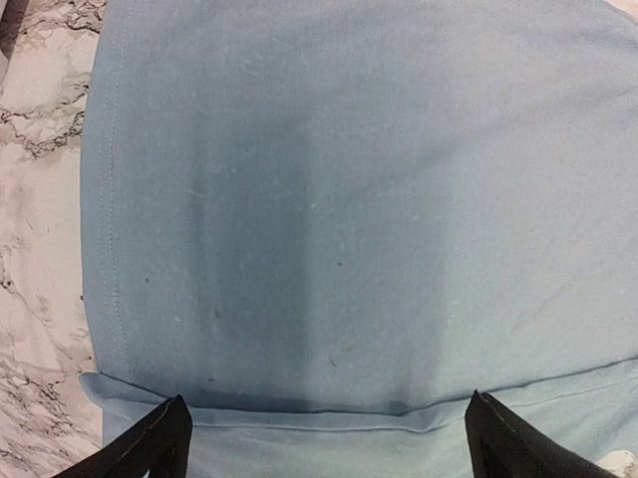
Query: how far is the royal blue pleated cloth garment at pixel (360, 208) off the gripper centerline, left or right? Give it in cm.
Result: 1.4 cm right
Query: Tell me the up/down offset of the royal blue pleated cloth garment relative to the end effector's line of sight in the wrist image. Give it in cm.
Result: 4.2 cm up
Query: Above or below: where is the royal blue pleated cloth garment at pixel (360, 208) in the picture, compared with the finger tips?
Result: above
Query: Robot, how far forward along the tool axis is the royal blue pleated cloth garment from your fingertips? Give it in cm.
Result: around 7.4 cm
